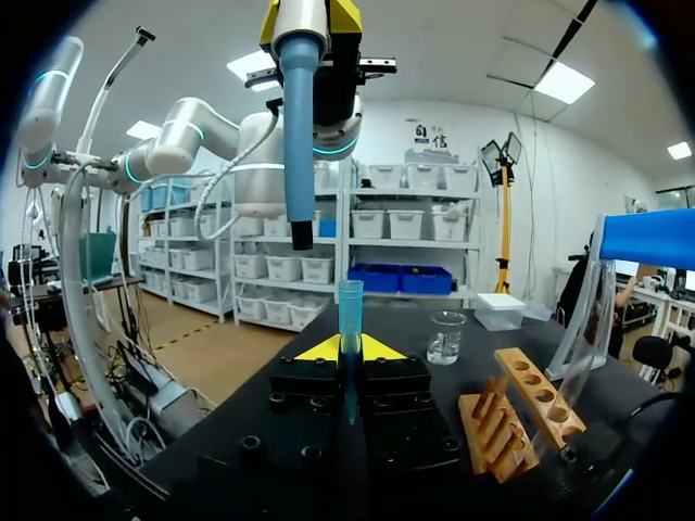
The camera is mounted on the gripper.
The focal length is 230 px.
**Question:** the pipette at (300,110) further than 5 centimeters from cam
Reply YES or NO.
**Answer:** YES

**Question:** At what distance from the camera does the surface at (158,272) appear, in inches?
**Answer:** roughly 105 inches

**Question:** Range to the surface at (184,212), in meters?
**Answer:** roughly 2.74 meters

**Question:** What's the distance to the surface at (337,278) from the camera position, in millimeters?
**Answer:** roughly 1912 millimeters

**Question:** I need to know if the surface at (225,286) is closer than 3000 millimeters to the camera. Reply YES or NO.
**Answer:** YES

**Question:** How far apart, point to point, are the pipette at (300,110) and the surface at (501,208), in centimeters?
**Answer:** roughly 257 centimeters

